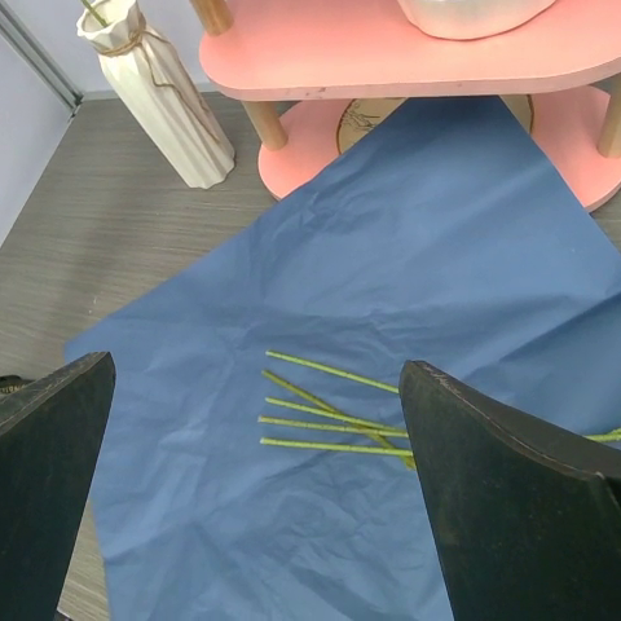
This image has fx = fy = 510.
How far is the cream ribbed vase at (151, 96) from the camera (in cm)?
57.1
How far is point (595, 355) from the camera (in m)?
0.420
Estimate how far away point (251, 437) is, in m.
0.505
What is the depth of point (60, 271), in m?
0.723
